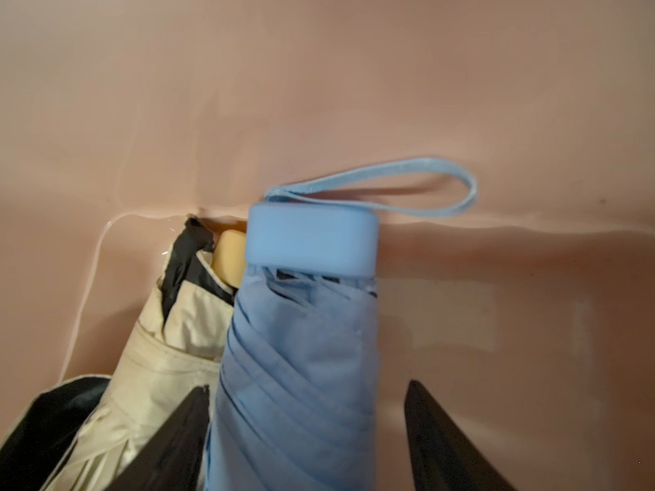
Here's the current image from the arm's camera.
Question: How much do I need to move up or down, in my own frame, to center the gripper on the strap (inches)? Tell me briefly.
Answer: It's 2.2 inches up.

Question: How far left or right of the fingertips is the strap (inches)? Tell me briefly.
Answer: 0.4 inches to the left.

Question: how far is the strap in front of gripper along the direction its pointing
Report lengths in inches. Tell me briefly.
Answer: About 2.0 inches.

